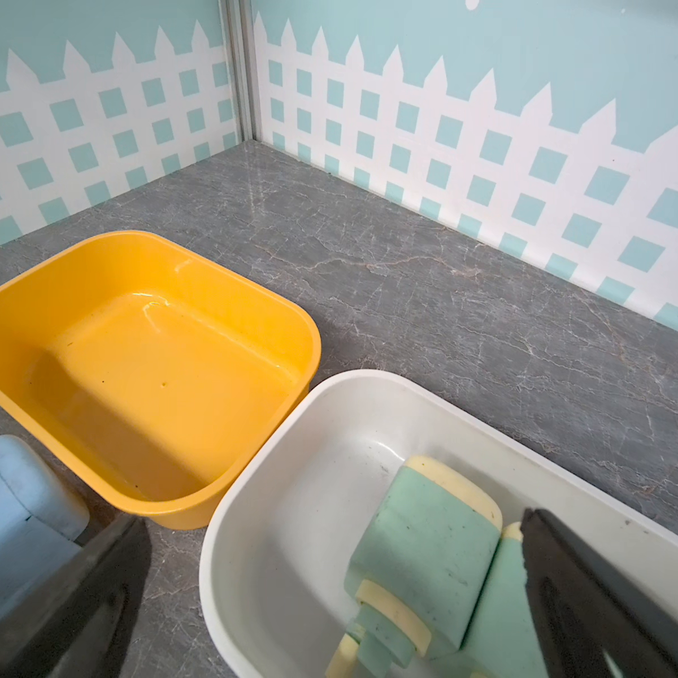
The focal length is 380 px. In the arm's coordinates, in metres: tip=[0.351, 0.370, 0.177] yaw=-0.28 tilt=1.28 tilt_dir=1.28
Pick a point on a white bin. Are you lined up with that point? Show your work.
White bin: at (266, 499)
Spot straight below the gripper: (322, 657)
Error right in the image ≈ -0.036 m
Error up in the image ≈ 0.067 m
Image right, in the arm's axes = (cos(yaw), sin(yaw)) = (cos(-0.28), sin(-0.28)) = (0.961, -0.276)
Image up, in the arm's axes = (-sin(yaw), cos(yaw)) = (0.276, 0.961)
Move = error right * image right + error up * image up = -0.036 * (0.961, -0.276) + 0.067 * (0.276, 0.961) = (-0.016, 0.074) m
Target = tip + move = (0.351, 0.370) + (-0.016, 0.074) = (0.335, 0.444) m
Length of the move = sqrt((-0.016)^2 + 0.074^2) = 0.076 m
Lined up (within 0.02 m)? 0.076 >= 0.02, so no
